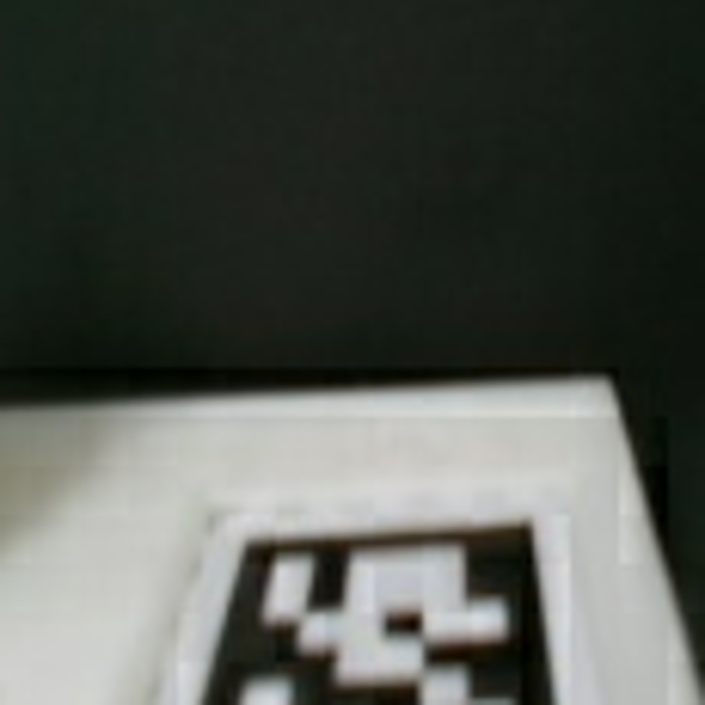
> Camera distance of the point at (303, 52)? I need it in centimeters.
8 cm or so.
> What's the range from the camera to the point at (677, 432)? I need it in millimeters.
84 mm from the camera.
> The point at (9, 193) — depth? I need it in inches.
Around 3 in.
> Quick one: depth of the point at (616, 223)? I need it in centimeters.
8 cm.
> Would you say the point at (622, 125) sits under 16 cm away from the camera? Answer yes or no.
Yes.
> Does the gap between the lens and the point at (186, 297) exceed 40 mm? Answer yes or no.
Yes.
